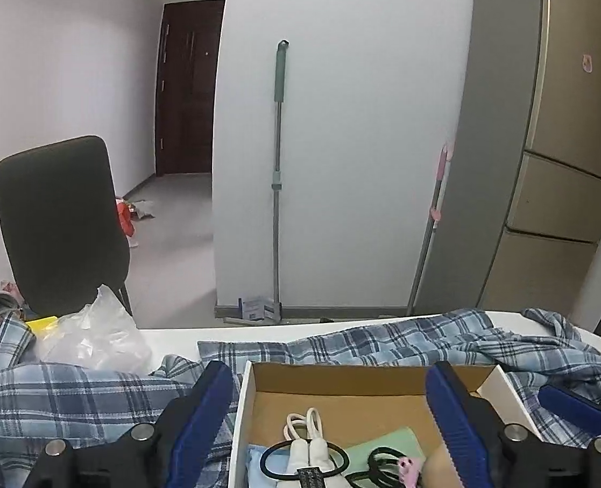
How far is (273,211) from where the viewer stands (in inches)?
51.81

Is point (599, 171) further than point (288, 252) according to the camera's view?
No

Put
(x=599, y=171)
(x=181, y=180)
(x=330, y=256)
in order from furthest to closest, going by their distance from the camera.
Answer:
1. (x=181, y=180)
2. (x=330, y=256)
3. (x=599, y=171)

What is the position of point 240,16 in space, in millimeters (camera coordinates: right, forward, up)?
(-235, 989, 835)

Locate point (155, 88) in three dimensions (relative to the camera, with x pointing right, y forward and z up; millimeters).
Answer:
(-1731, 3349, 1870)

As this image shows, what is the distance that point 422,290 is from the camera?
4.880ft

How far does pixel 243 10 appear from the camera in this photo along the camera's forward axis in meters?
0.978

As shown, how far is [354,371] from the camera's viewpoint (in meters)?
0.263

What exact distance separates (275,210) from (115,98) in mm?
2352

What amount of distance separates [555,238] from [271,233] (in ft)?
3.538

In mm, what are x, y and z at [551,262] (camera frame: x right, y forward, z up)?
(862, 904, -40)

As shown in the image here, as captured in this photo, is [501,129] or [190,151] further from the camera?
[190,151]

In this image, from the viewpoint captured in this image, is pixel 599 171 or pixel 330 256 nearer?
pixel 599 171

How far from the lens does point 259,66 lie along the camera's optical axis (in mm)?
1080

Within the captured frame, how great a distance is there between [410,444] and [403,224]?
1.238 metres

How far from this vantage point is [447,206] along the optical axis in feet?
4.168

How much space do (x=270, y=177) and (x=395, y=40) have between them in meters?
0.726

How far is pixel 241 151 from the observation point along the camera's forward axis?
1.208 m

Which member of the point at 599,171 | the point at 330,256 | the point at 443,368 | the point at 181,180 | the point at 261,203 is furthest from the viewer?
the point at 181,180

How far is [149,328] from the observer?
144.4cm

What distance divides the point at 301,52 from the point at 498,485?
126.9 cm

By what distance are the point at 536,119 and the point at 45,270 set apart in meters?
1.437

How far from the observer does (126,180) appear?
2.992 meters
